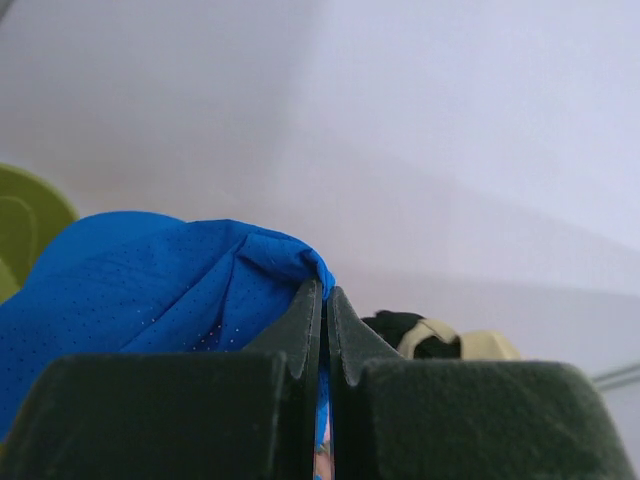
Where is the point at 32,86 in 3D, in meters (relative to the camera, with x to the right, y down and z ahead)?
(-0.397, -0.212, 0.521)

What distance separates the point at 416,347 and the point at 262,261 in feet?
0.724

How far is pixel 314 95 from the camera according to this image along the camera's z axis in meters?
0.523

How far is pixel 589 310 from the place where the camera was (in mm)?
769

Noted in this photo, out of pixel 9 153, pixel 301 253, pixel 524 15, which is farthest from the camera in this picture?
pixel 9 153

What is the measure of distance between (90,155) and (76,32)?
172mm

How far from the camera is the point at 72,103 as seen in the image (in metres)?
0.534

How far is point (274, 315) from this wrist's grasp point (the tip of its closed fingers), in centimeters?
2.2

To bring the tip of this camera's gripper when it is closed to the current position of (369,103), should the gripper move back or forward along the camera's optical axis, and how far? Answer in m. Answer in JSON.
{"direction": "forward", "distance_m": 0.379}

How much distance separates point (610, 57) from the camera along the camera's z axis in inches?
19.23

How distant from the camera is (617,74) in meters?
0.500

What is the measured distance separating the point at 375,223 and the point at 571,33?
0.360 metres

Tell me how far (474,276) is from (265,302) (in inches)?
25.26

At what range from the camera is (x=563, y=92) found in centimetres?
51.6

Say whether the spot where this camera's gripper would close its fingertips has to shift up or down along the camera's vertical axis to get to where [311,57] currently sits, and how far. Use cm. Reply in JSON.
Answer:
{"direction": "up", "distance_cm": 25.5}

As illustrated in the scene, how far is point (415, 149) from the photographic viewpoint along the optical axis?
0.569 meters

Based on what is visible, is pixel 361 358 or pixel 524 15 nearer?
pixel 361 358

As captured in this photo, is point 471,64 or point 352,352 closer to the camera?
point 352,352

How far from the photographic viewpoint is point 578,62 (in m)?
0.492

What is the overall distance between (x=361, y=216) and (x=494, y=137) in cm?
22.9

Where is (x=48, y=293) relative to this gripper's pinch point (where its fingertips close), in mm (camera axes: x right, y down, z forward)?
(-110, 1, 5)

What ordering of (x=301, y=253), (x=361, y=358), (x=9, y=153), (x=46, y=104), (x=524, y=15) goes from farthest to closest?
1. (x=9, y=153)
2. (x=46, y=104)
3. (x=524, y=15)
4. (x=301, y=253)
5. (x=361, y=358)

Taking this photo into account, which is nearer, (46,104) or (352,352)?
(352,352)

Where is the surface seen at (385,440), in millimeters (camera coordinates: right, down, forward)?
(5, 16, 31)

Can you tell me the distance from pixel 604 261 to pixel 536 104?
1.150 feet

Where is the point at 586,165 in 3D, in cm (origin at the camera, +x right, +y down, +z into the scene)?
(39.1, -11.7, 58.0)

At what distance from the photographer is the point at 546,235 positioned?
2.169 feet
